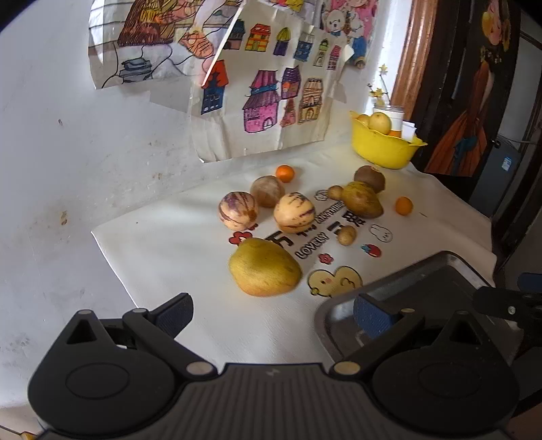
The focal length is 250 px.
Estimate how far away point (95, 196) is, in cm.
26.2
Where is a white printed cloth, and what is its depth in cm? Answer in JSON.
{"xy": [162, 250], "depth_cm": 27.2}
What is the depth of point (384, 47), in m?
0.533
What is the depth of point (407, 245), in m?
0.358
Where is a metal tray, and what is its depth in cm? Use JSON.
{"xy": [437, 261], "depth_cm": 32.1}
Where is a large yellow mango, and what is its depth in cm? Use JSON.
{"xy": [264, 267], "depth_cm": 22.2}
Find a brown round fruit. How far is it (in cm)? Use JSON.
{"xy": [268, 191], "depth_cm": 35.2}
